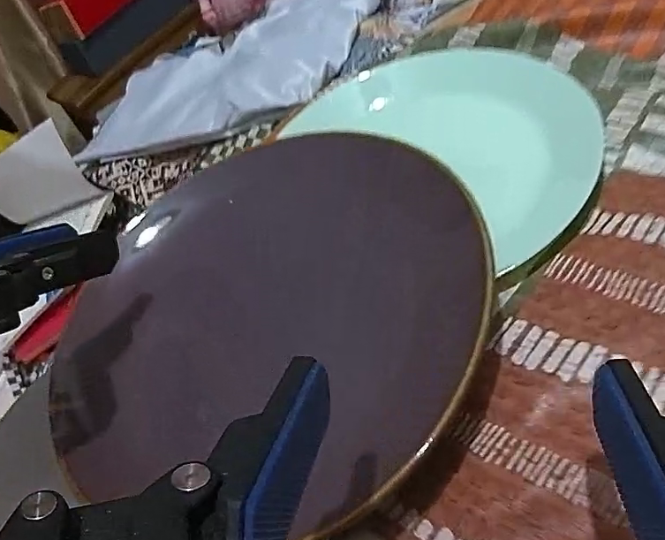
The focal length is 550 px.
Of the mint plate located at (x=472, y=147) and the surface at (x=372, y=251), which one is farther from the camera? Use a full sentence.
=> Out of the surface at (x=372, y=251) and the mint plate located at (x=472, y=147), the one further from the camera is the mint plate located at (x=472, y=147).
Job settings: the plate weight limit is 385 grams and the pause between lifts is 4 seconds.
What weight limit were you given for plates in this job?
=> The plate weight limit is 385 grams.
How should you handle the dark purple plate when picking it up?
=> Grip it gently but firmly by the rim and keep it level, since its glossy surface may be slippery and it could chip if dropped.
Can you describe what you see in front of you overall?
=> Two glossy plates, one dark purple and one mint green, sit close together over patterned fabric in red-brown, green and white. Behind them are a pale shiny sheet and other household clutter. Black and blue gripper parts show at the edges of the view.
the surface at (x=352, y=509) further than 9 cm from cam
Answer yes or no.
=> yes
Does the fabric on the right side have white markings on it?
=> Yes, the reddish-brown fabric there has rows of white markings.
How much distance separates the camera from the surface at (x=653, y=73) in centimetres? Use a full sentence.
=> From the lens, the surface at (x=653, y=73) is about 26.2 cm away.
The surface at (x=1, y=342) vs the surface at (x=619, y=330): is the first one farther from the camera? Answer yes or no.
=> yes
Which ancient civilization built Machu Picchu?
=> Machu Picchu was built by the Inca in the 15th century, so it is not actually from ancient times.
